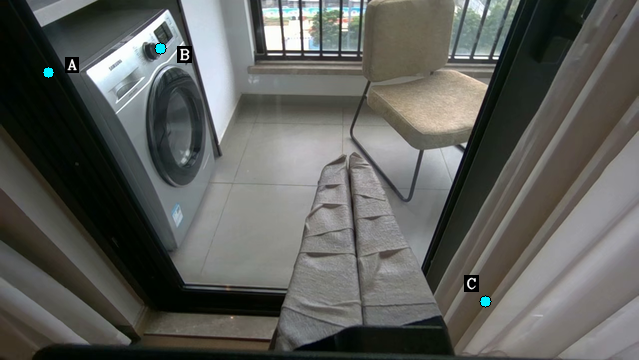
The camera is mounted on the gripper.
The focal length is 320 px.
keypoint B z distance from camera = 103 centimeters
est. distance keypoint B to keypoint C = 112 centimeters
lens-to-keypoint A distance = 57 centimeters
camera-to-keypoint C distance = 56 centimeters
